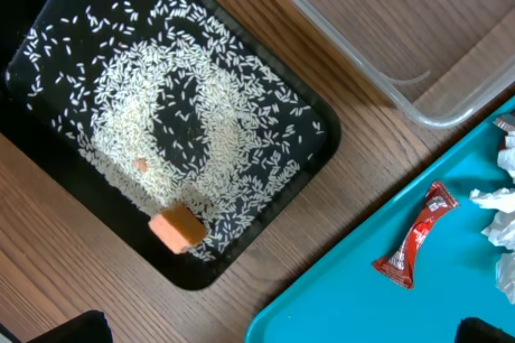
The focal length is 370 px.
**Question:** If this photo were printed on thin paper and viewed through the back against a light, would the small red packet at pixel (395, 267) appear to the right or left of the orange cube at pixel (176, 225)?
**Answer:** left

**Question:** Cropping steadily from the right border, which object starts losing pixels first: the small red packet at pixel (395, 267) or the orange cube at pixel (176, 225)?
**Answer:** the small red packet

